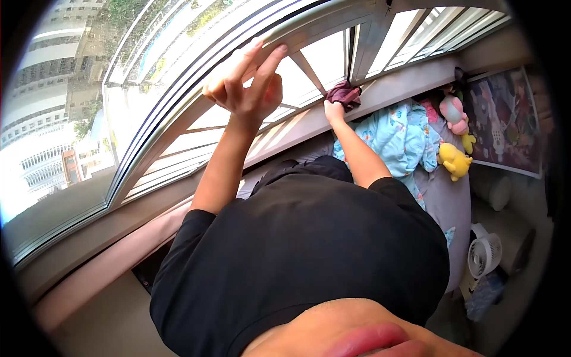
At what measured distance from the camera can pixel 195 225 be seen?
333 mm

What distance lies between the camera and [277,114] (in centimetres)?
75.2

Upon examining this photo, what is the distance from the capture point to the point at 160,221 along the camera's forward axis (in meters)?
0.768

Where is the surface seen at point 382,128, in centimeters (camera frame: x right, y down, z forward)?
(47.6, -21.2, 72.7)

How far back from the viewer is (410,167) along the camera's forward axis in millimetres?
702

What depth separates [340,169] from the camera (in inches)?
24.32

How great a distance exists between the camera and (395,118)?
0.675 meters

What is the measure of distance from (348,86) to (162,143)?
629 mm

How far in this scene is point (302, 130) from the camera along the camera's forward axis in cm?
82.6

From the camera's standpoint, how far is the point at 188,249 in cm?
24.9

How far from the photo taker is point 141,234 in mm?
673

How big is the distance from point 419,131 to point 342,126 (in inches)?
16.84

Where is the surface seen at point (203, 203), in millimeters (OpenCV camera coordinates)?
(-163, 62, 371)

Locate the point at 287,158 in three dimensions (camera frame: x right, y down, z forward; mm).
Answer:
(49, -99, 1070)

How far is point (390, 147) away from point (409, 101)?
0.272 metres
